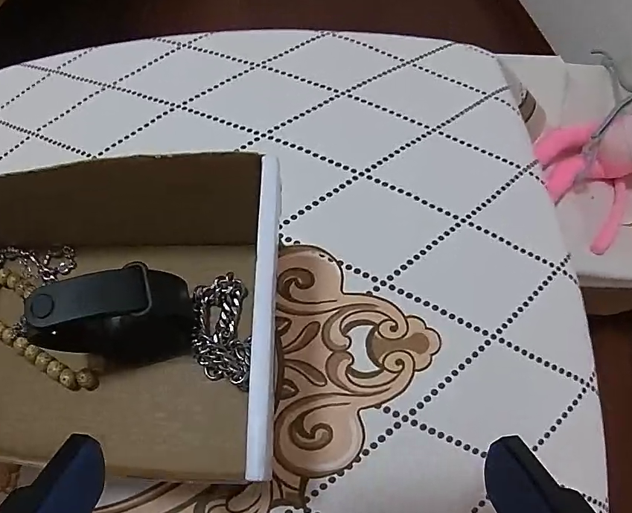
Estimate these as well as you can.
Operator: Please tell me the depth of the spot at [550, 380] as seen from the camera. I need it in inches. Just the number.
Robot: 8.2
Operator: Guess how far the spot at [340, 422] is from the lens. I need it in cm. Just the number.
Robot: 19.7
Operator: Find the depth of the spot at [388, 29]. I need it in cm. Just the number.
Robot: 103.7
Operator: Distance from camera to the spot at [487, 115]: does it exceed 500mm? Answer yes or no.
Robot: No.
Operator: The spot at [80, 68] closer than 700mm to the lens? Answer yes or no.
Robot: Yes.
